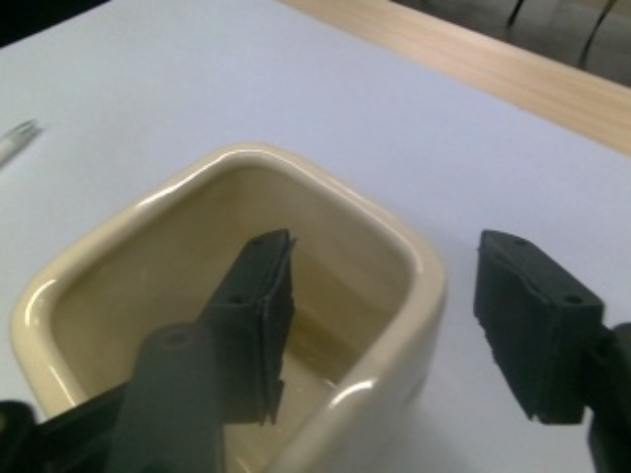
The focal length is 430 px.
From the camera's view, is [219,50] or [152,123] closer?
[152,123]

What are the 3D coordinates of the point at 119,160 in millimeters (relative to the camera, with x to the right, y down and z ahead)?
(-129, -50, 293)

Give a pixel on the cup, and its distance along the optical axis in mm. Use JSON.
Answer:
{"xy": [367, 241], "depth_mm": 112}

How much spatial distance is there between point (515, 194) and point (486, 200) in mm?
18

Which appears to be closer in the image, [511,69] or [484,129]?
[484,129]

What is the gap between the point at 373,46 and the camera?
0.343 metres

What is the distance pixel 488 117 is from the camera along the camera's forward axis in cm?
28.0

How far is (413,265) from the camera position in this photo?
9.6cm

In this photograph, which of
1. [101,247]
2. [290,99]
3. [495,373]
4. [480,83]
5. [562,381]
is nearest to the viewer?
[562,381]

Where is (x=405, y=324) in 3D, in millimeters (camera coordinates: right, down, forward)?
(18, 18, 86)

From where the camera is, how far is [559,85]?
1.069 feet

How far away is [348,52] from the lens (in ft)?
1.121

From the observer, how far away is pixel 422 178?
0.835 feet

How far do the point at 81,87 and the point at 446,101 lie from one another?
0.924 ft

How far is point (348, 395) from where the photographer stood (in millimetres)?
65

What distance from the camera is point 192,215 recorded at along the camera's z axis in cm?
13.0

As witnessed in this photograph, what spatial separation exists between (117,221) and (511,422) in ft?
0.540
